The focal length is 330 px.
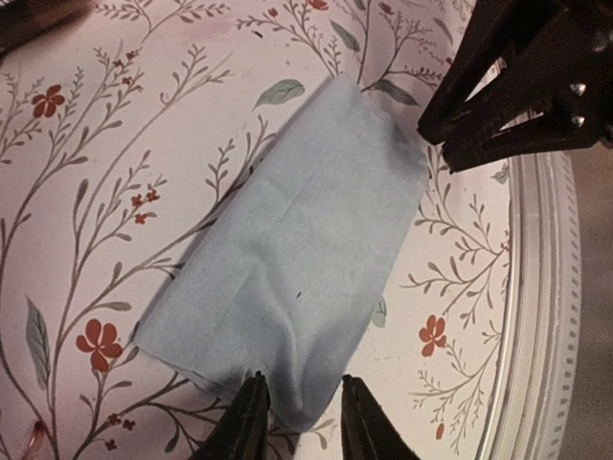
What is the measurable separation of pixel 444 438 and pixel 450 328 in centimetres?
5.6

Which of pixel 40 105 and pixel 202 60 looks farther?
pixel 202 60

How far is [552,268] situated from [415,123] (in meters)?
0.154

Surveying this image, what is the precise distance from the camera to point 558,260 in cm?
19.8

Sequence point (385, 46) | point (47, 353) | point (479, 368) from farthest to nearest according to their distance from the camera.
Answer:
point (385, 46) → point (479, 368) → point (47, 353)

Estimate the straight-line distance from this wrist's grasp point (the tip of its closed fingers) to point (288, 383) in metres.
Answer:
0.011

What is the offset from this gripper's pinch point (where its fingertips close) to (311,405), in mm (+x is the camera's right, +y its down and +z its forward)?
(3, 12, 11)

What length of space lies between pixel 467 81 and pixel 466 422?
162mm

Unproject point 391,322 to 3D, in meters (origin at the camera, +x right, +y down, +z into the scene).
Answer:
(0.036, 0.040, 0.126)

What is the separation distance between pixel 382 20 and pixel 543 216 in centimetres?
18.0

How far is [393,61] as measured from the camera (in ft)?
0.540

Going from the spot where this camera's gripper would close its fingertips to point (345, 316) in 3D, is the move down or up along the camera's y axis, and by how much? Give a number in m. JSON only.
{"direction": "up", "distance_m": 0.018}

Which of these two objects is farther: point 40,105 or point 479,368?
point 479,368

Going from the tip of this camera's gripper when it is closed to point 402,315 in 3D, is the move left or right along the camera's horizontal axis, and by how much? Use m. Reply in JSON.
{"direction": "right", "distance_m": 0.041}

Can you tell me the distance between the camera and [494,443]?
137 mm

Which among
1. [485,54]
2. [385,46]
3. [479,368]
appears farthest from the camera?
[385,46]

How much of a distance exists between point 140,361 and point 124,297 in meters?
0.021

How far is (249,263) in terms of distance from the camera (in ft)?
0.345

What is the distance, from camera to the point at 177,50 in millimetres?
114

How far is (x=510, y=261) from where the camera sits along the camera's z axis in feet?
0.557

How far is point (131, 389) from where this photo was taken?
0.274 ft

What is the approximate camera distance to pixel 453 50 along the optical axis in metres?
0.200

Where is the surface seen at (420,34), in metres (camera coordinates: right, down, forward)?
(0.079, -0.130, 0.186)

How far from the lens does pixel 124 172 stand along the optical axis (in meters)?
0.097

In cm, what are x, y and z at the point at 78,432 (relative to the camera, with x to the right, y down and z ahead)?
(-7.2, 6.6, 7.2)

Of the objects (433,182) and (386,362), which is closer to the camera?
(386,362)

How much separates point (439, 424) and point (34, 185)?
0.191 metres
